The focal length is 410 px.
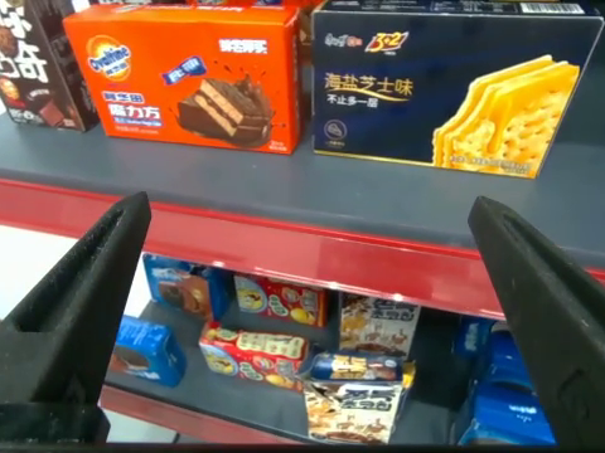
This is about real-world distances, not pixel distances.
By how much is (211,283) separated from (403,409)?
30.6 cm

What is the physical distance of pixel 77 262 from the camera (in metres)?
0.089

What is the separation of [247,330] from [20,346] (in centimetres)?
53.8

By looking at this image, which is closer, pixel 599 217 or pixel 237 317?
pixel 599 217

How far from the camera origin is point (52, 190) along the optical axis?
11.57 inches

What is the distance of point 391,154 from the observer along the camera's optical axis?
0.302m

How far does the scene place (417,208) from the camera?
0.883ft

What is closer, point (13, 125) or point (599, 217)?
point (599, 217)

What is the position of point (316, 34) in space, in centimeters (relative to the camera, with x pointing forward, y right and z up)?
(25.9, 0.9, 12.0)

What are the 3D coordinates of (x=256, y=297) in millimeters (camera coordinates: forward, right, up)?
(592, -67, -105)

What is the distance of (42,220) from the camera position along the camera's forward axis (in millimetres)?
306

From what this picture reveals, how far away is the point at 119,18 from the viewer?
0.277 m

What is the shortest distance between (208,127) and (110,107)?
85 mm

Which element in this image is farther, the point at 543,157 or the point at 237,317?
the point at 237,317

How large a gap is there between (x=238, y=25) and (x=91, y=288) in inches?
8.90

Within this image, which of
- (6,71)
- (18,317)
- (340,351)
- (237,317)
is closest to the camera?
(18,317)

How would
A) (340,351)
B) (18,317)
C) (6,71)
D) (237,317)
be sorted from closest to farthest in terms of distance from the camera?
(18,317) → (6,71) → (340,351) → (237,317)

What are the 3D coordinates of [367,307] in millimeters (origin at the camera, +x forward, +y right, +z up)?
(526, 82, -105)

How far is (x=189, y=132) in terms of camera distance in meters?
0.322

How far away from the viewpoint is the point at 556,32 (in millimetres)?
232

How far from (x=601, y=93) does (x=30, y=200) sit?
50.2 cm

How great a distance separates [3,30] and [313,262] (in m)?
0.295

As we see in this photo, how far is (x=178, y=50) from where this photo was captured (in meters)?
0.281
